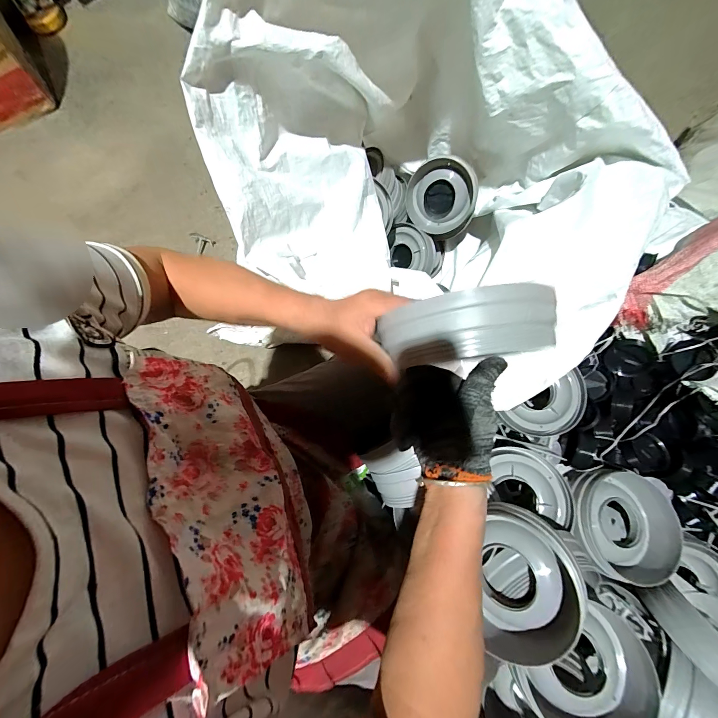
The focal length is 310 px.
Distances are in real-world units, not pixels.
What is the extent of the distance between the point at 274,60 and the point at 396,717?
68.2 cm

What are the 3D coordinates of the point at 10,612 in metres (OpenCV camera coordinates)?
(-0.129, 0.094, 0.115)

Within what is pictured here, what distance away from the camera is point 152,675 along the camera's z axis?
0.136 m

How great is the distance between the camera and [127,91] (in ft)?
3.740

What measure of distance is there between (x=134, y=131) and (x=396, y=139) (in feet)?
3.349

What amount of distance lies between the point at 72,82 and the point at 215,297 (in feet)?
5.049

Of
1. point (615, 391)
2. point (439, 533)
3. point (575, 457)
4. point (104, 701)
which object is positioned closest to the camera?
point (104, 701)

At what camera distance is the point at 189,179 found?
1.031 metres

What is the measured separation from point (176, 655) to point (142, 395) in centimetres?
14.5

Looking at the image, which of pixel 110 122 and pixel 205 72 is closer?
pixel 205 72

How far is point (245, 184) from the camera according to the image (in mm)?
459

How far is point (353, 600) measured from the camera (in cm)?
40.5

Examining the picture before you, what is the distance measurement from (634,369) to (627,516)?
0.872 feet

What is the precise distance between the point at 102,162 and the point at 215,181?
3.791 feet

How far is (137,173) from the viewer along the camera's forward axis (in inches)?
44.77

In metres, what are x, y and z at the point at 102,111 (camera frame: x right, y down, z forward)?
(-0.936, -0.900, 1.133)

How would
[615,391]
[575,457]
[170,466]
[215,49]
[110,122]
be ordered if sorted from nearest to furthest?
[170,466]
[215,49]
[575,457]
[615,391]
[110,122]

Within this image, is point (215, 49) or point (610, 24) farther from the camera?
point (610, 24)

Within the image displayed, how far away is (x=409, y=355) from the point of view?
255 millimetres

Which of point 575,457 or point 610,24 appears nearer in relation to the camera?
point 575,457

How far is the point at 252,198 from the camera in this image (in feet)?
1.537

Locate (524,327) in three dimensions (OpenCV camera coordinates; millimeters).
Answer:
(122, -23, 229)

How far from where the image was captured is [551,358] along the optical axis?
46.4 cm
